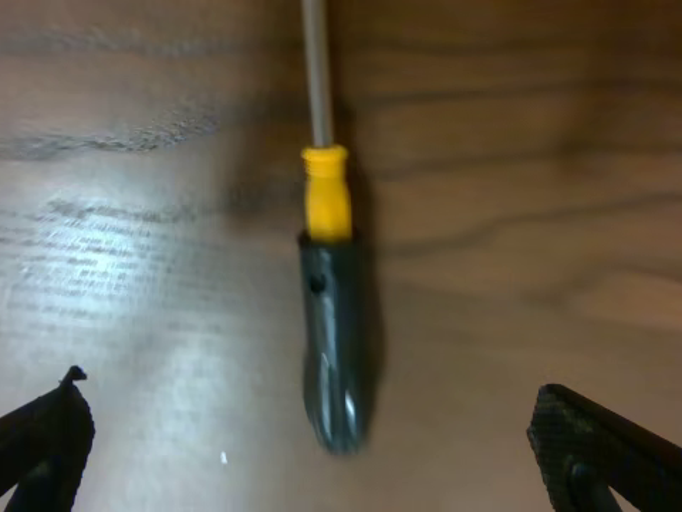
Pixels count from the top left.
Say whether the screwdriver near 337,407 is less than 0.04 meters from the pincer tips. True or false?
false

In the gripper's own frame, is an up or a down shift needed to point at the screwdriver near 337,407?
down

